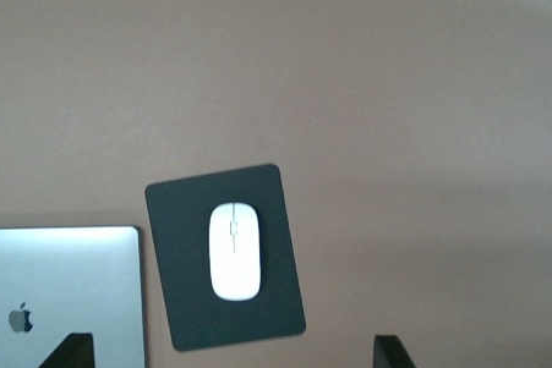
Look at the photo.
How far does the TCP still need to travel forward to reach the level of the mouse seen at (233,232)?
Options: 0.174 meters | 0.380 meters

0.380 meters

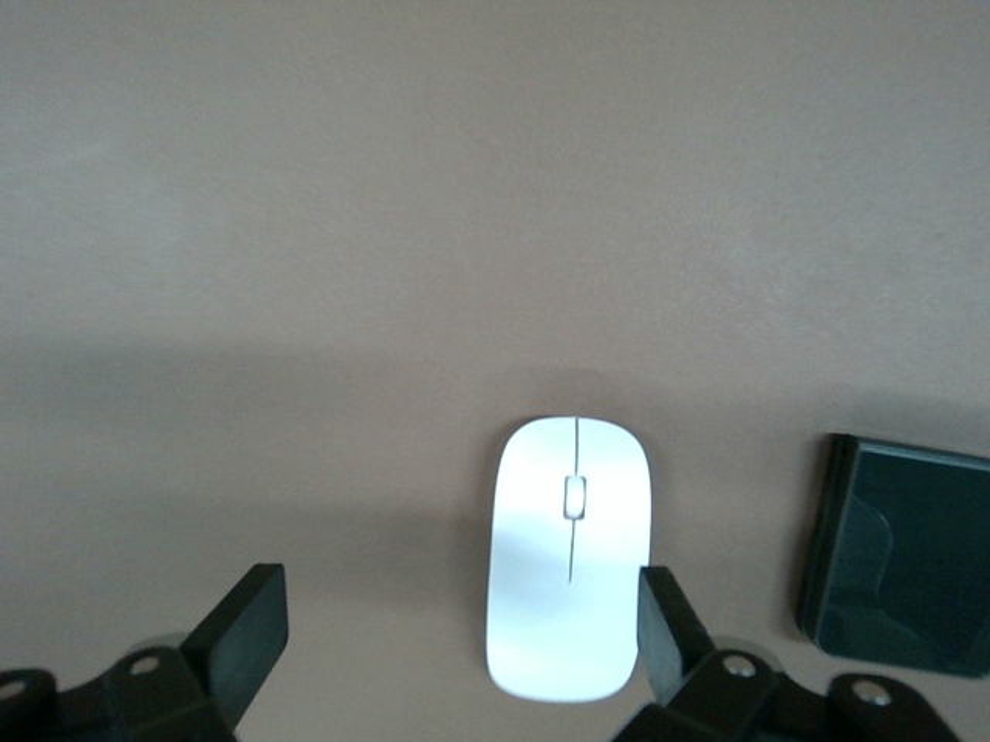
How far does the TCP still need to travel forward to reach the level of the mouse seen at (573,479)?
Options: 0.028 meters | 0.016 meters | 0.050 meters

0.050 meters

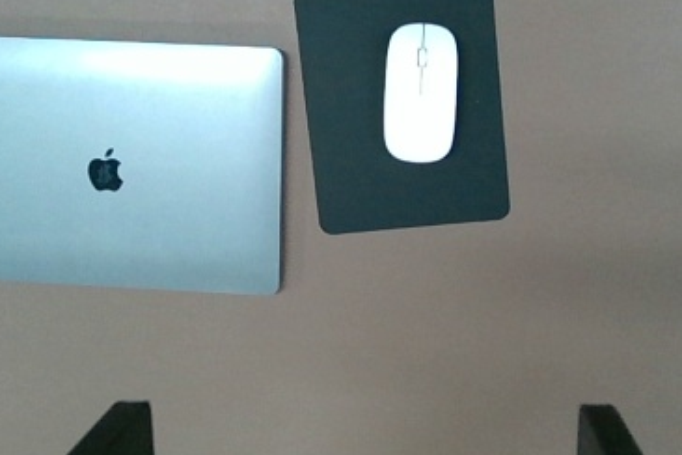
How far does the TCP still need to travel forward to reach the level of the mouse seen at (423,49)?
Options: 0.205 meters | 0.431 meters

0.431 meters

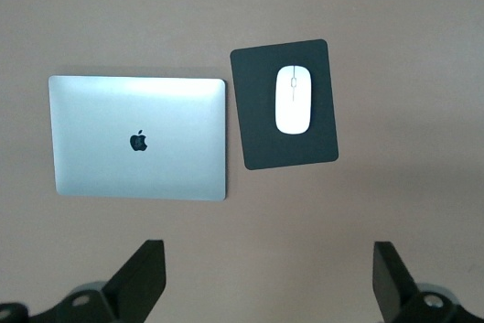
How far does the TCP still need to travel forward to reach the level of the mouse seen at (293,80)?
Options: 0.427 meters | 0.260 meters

0.427 meters

